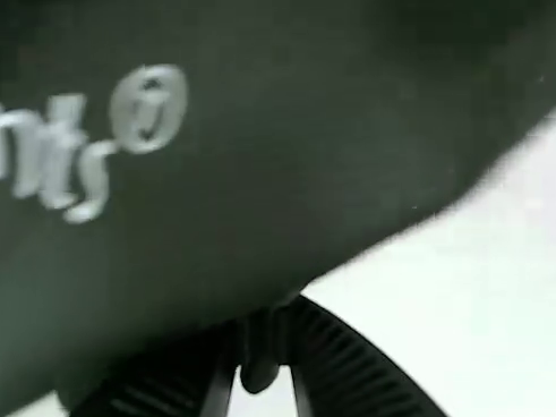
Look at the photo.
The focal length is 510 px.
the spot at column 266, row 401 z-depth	15 centimetres
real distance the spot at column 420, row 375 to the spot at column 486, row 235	5 centimetres
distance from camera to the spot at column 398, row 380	9 centimetres
